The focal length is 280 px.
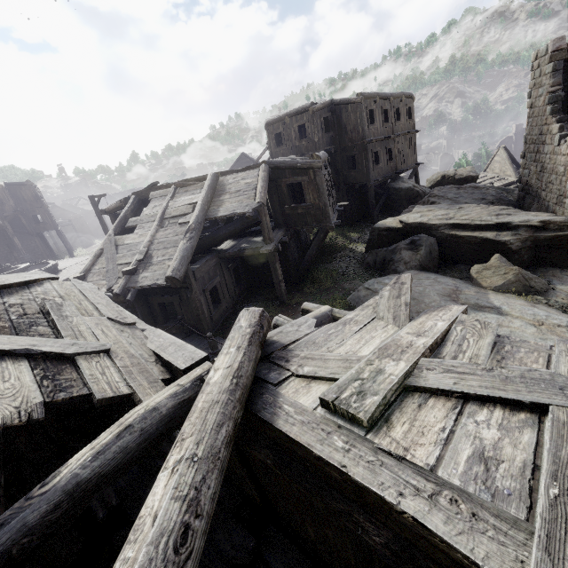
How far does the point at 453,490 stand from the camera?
1847mm

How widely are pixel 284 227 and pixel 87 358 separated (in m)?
10.6

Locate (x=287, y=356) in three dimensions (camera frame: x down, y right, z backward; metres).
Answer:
(0.88, 0.05, -3.44)

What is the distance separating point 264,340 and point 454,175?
31.1 meters

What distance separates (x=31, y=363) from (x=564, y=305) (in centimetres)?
1272

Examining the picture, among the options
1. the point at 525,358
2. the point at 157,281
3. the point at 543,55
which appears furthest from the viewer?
the point at 543,55

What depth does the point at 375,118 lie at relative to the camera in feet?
67.3

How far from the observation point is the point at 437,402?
2.55 metres

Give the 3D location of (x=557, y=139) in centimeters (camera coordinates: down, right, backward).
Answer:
(-626, 1189, -1234)

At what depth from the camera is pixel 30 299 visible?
185 inches

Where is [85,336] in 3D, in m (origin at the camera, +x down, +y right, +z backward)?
(0.74, -2.78, -3.99)

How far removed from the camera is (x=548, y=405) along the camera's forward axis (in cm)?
233

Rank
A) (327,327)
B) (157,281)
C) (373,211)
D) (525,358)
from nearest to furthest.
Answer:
(525,358)
(327,327)
(157,281)
(373,211)

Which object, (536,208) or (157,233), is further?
(536,208)

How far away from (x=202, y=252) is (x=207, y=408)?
10.7m

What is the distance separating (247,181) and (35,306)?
30.1 feet

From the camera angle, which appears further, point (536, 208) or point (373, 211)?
point (373, 211)

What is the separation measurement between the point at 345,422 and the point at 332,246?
1576cm

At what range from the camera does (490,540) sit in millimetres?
1596

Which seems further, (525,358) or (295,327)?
(295,327)

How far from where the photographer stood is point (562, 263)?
11.0 meters

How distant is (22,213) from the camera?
31.6 m

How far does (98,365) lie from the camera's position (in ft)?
11.5
